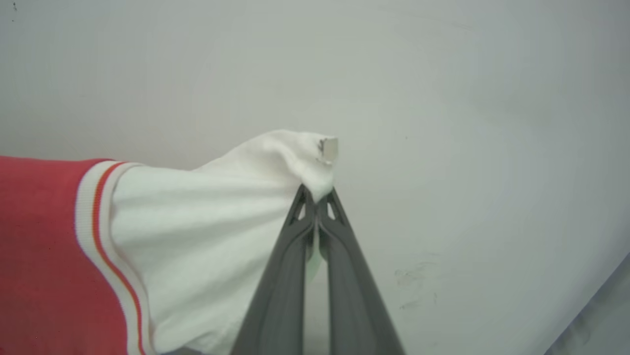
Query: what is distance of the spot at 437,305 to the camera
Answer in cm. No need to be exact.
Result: I'd say 52 centimeters.
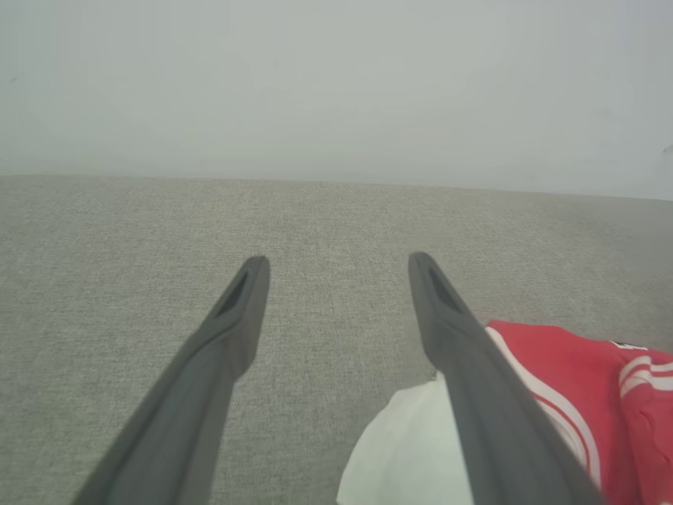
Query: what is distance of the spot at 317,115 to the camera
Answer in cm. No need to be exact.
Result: I'd say 49 centimeters.
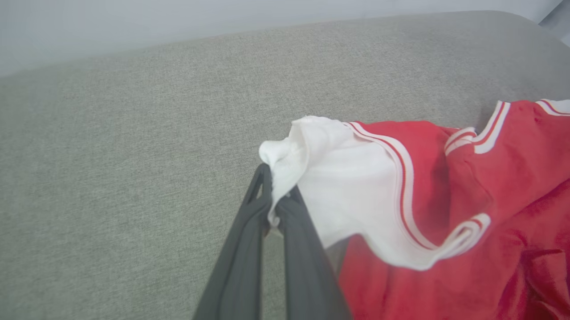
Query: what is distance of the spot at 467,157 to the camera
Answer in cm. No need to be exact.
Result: I'd say 18 centimeters.
